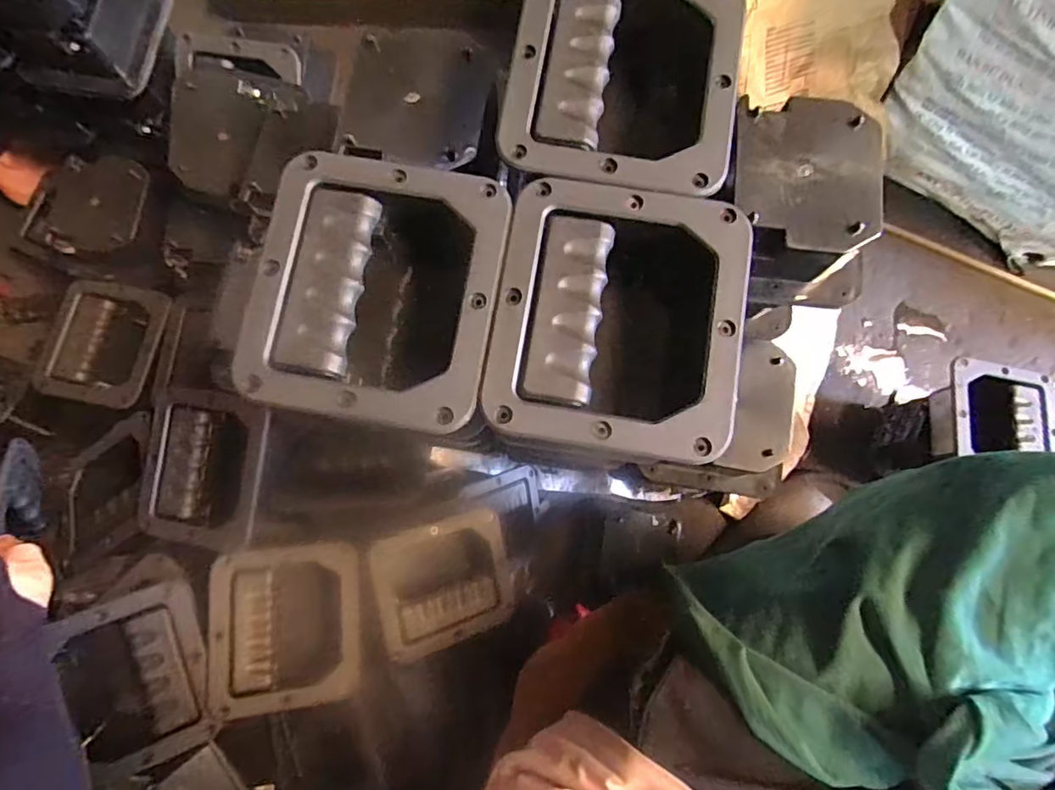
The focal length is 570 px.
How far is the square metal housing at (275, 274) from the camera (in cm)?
33.4
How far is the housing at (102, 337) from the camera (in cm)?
69.8
